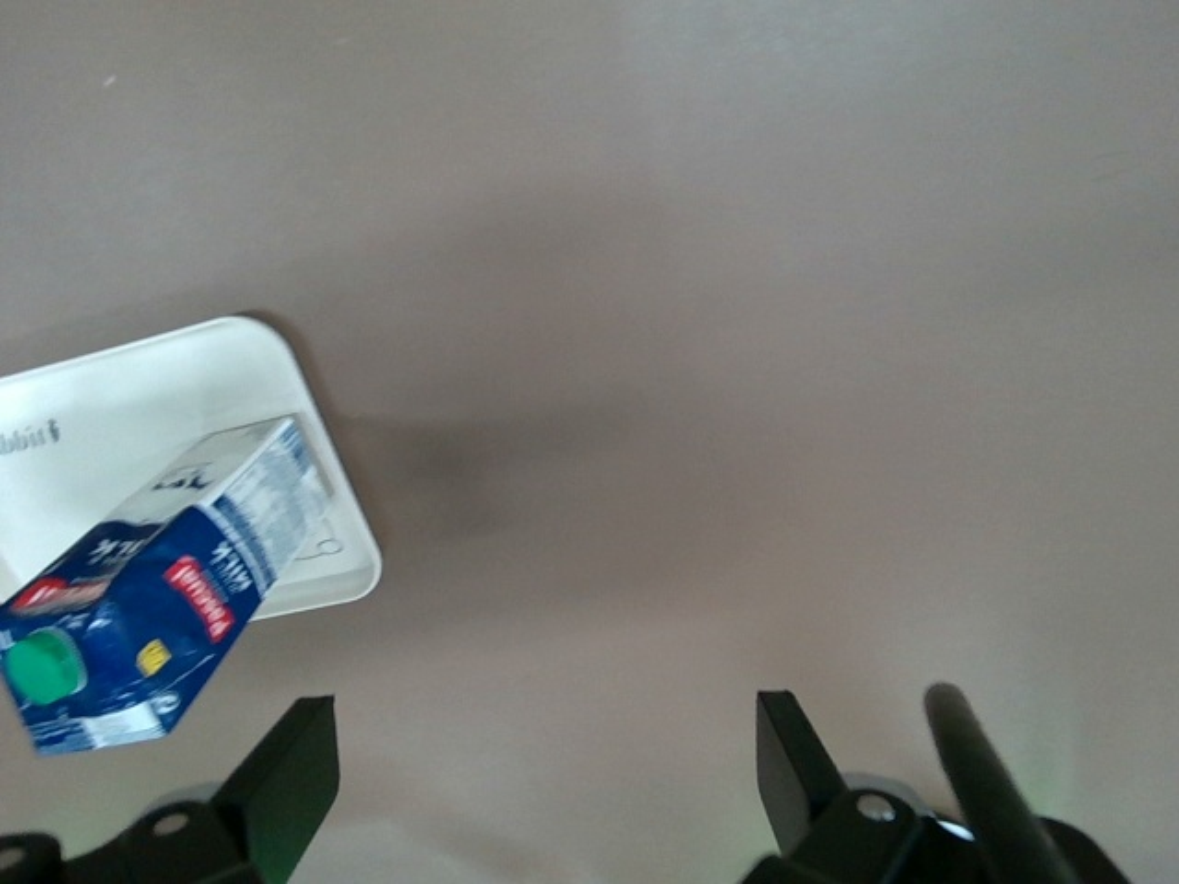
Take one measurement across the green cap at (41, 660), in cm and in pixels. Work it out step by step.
Real size: about 3.1 cm
Opposite edges: (29, 636), (61, 699)
Apparent size = sqrt((61 - 29)^2 + (699 - 636)^2) = 71 px
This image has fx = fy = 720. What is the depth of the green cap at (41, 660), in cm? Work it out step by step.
Depth = focal length * real size / apparent size = 720 * 3.1 / 71 = 31.4 cm
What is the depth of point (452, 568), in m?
0.52
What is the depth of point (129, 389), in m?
0.47
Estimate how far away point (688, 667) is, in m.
0.55
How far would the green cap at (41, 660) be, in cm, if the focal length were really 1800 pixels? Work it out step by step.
Depth = focal length * real size / apparent size = 1800 * 3.1 / 71 = 78.6 cm
